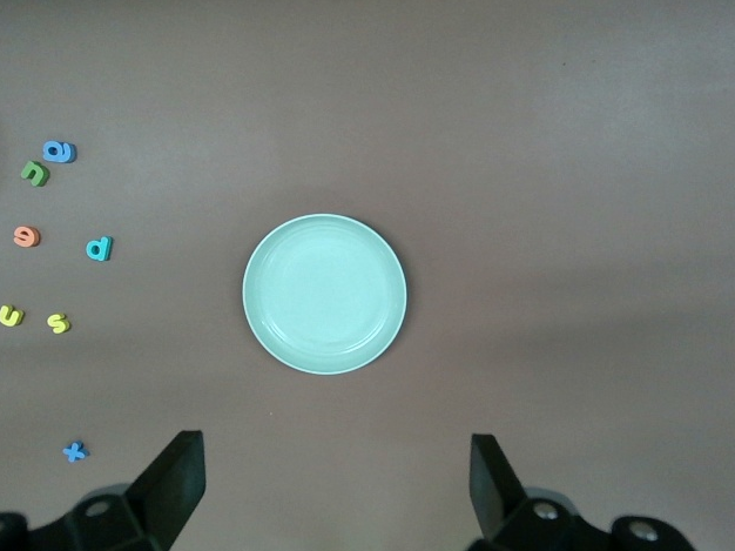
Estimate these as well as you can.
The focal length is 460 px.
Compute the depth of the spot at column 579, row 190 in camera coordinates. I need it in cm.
Close to 54.4 cm.

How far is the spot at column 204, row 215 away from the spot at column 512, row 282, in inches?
Roughly 15.4 in.

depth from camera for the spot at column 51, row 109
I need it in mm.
547 mm from the camera.

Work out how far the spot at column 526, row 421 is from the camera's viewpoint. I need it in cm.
The camera is 59.8 cm from the spot at column 526, row 421.

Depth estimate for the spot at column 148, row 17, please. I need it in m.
Maybe 0.526 m.

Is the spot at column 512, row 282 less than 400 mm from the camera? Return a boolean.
false

